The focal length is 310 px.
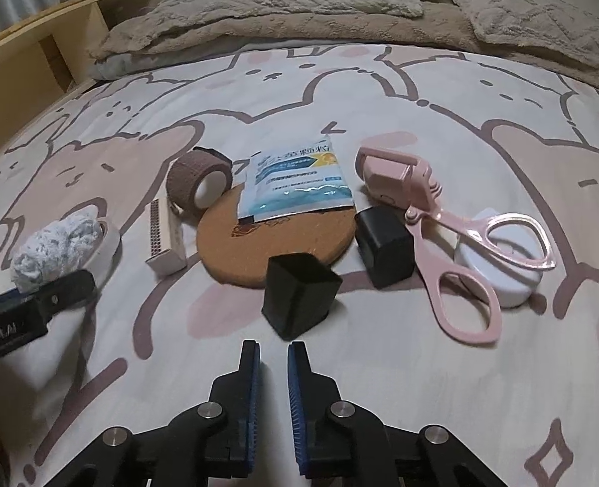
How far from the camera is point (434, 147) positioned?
21.8 cm

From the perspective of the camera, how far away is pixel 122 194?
10.14 inches

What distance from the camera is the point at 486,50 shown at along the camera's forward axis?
0.43 meters

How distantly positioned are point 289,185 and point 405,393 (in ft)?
0.43

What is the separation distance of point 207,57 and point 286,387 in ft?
2.20

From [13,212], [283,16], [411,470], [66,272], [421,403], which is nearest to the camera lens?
[411,470]

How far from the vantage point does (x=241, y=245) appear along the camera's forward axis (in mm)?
167

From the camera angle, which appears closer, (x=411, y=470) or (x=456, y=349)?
(x=411, y=470)

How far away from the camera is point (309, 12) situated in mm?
495

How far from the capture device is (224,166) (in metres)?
0.20

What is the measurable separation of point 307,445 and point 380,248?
3.58 inches

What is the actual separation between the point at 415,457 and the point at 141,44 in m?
0.84

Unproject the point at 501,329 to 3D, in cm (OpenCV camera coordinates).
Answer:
(8.8, 3.4, 10.8)

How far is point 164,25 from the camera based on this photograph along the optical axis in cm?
52.7

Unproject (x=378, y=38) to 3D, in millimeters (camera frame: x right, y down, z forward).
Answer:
(160, -397, 485)

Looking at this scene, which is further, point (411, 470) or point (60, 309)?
point (60, 309)

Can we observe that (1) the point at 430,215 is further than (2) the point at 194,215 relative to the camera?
No

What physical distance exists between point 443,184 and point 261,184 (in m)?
0.12

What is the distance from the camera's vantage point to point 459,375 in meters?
0.11

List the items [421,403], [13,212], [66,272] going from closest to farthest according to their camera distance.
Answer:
[421,403] < [66,272] < [13,212]

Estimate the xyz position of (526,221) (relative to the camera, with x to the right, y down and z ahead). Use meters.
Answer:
(0.117, -0.014, 0.127)

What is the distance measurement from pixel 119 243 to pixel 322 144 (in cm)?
17.1

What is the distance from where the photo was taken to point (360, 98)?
29.2 centimetres
